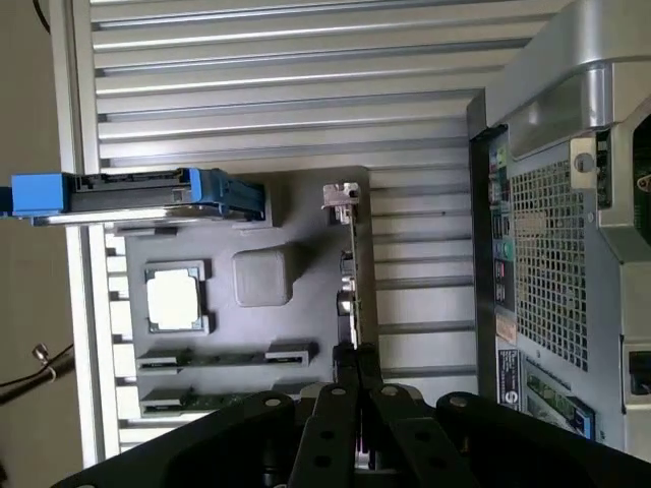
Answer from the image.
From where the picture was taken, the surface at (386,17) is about 33.8 cm away.
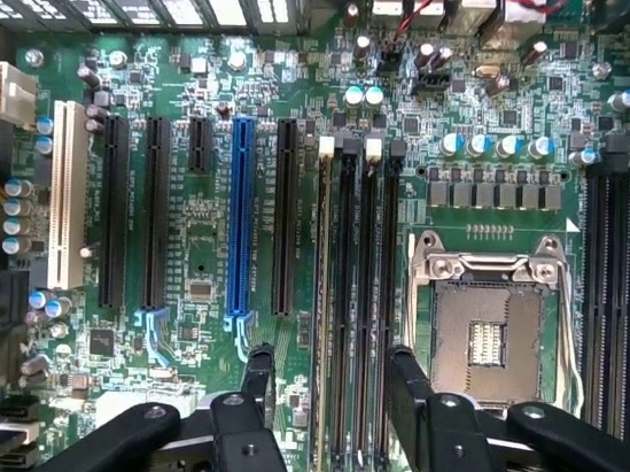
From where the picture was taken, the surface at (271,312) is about 21.0 cm away.
